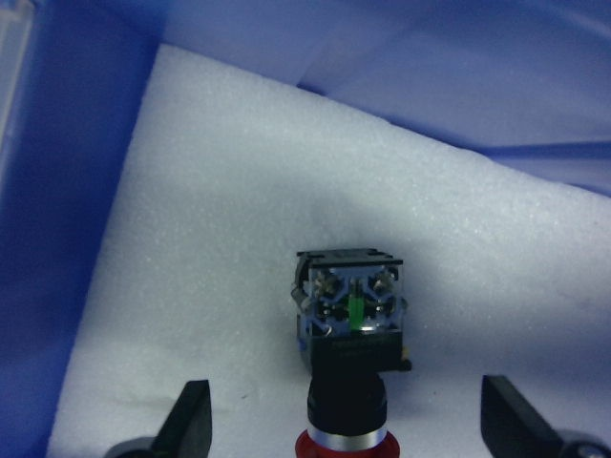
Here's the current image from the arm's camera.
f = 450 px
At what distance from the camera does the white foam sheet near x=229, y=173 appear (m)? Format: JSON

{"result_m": 0.185}

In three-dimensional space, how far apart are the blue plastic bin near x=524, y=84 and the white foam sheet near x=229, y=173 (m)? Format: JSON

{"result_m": 0.115}

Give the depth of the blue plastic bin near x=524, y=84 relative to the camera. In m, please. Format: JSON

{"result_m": 0.112}

